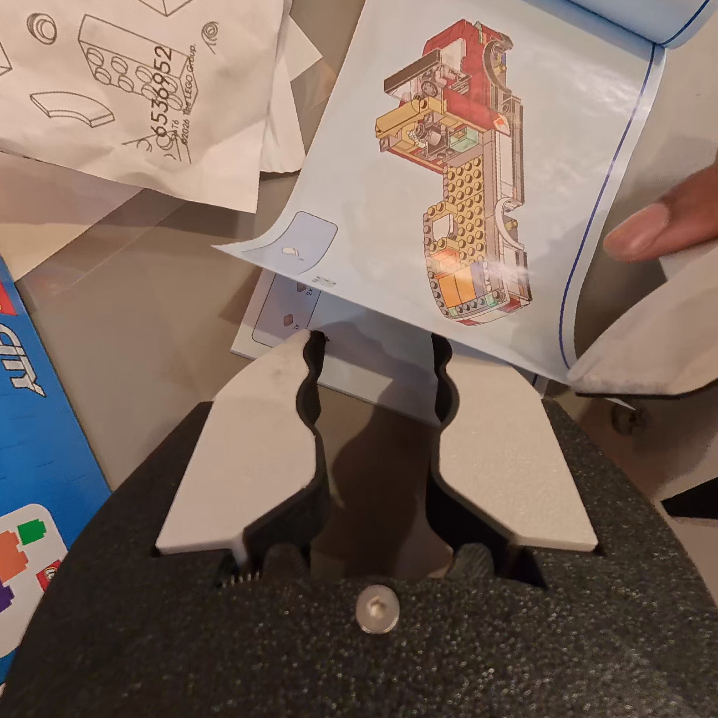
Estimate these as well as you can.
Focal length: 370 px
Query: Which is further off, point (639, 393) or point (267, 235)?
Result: point (267, 235)
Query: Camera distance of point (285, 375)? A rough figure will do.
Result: ~10 centimetres
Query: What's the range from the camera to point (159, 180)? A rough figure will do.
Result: ~13 centimetres
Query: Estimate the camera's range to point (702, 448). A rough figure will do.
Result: ~16 centimetres
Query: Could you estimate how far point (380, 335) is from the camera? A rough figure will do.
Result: ~15 centimetres
